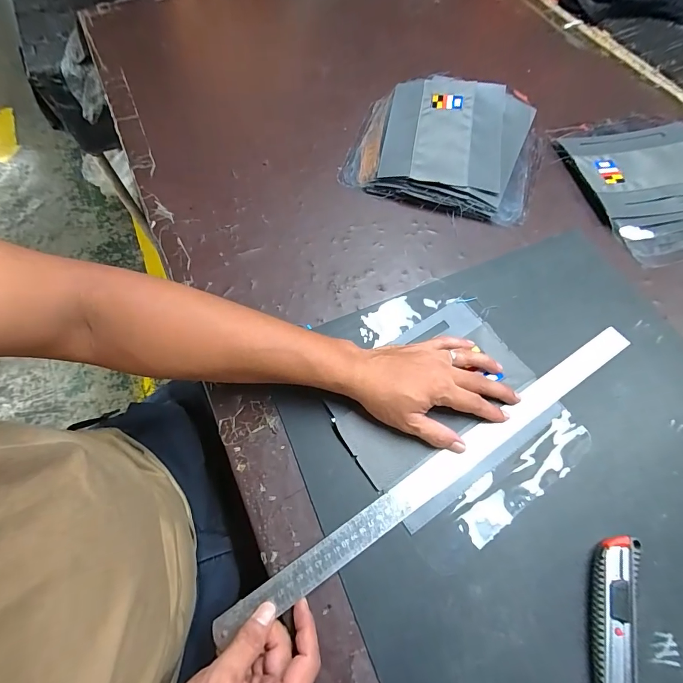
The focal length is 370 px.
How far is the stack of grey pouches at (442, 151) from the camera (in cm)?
57.8
